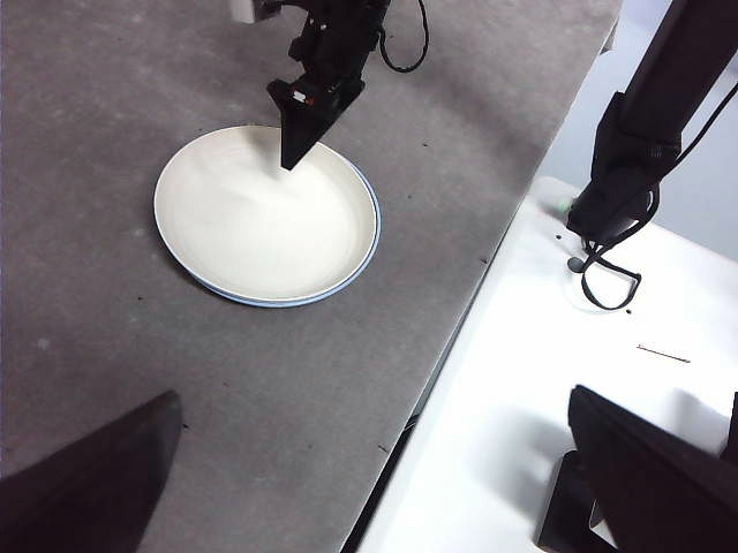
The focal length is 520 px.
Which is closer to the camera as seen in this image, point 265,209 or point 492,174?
point 265,209

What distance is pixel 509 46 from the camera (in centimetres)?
73.6

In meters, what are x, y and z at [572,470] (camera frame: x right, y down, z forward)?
(0.161, 0.160, 0.434)

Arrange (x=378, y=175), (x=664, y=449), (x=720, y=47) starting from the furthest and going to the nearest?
(x=378, y=175) → (x=720, y=47) → (x=664, y=449)

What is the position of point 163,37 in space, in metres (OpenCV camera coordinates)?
(-0.256, -0.287, 0.628)

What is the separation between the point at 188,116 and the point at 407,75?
0.904 feet

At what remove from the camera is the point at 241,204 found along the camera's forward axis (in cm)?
52.0

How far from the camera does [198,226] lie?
49.6cm

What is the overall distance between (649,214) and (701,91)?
0.12 meters

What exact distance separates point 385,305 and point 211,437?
19.1cm

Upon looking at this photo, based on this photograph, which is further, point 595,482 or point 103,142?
point 103,142

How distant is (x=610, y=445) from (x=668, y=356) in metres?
0.49

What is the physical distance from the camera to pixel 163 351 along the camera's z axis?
1.443 feet

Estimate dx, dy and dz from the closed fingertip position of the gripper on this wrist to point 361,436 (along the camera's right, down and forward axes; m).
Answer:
(-0.014, 0.102, 0.312)

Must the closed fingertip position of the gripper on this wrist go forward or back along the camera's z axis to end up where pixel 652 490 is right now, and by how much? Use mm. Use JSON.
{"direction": "back", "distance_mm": 34}

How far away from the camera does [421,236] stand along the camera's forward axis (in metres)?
0.55

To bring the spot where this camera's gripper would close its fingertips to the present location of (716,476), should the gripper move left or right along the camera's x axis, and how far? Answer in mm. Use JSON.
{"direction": "right", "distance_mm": 51}

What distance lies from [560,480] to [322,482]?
195 mm

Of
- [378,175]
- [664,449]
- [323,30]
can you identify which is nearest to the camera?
[664,449]

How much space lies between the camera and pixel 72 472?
0.09 m

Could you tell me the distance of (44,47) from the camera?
588 mm

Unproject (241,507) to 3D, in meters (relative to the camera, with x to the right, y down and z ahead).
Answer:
(-0.102, 0.172, 0.393)

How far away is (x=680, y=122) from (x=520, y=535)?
0.36 m

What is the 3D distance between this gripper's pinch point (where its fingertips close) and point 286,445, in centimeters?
32.4

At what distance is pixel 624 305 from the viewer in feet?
1.77

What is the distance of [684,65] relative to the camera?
403 mm

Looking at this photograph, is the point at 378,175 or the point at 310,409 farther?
the point at 378,175
